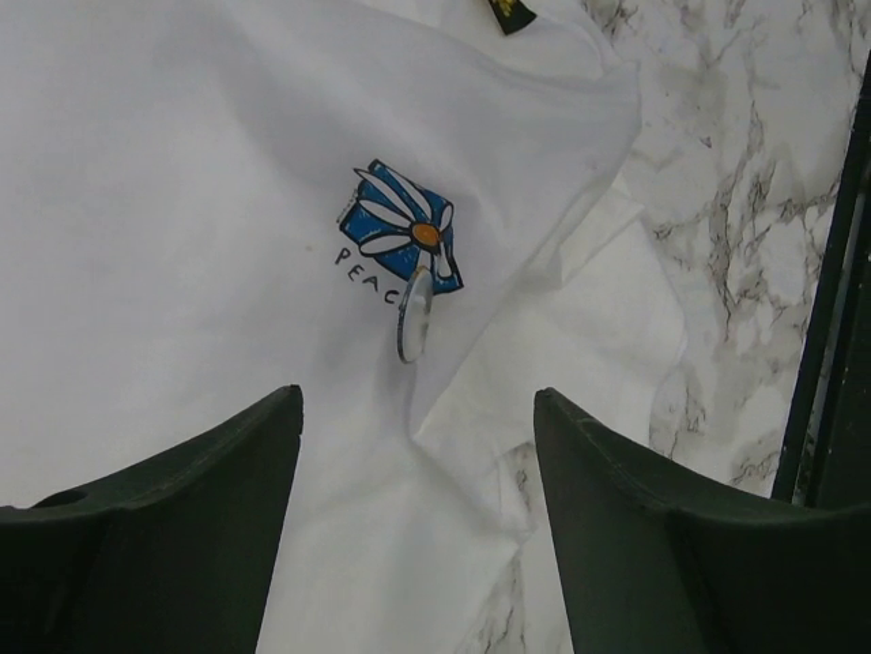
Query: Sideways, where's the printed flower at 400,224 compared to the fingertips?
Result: Left 1.2 cm
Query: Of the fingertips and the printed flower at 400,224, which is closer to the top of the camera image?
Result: The printed flower at 400,224
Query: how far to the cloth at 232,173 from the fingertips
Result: 18.0 cm
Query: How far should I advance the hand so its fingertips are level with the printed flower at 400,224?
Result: 12.5 cm
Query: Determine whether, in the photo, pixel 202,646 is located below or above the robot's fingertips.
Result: Below
